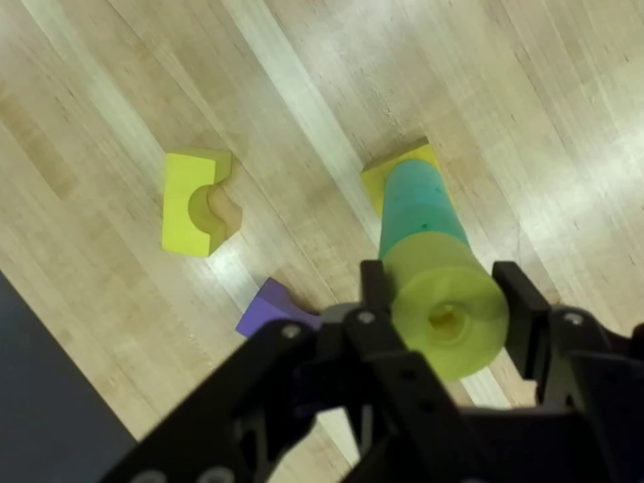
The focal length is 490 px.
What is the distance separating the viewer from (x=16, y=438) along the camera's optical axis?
6.330ft

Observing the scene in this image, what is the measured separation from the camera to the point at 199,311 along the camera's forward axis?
44.0cm

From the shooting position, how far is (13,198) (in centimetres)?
43.8

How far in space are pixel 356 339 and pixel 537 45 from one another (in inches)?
11.85

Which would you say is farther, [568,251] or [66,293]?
[66,293]

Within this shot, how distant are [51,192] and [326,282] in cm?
24.4

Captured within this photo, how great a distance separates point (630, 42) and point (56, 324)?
520 mm

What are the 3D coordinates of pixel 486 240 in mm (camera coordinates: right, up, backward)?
(128, 1, -376)

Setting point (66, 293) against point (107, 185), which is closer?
point (107, 185)

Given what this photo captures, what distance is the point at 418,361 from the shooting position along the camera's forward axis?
0.322 ft

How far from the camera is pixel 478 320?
14.4 centimetres

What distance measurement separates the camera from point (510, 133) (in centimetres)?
34.9

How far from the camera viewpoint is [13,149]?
0.424 meters

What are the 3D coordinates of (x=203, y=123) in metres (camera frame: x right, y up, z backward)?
(-0.091, 0.092, -0.388)

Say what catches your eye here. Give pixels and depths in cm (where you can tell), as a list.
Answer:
- yellow notched block [180,215]: 37.2 cm
- purple notched block [267,312]

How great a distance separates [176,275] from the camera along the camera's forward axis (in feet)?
1.420

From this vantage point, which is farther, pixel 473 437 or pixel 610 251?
pixel 610 251

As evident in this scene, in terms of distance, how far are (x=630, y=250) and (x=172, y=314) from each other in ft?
1.248
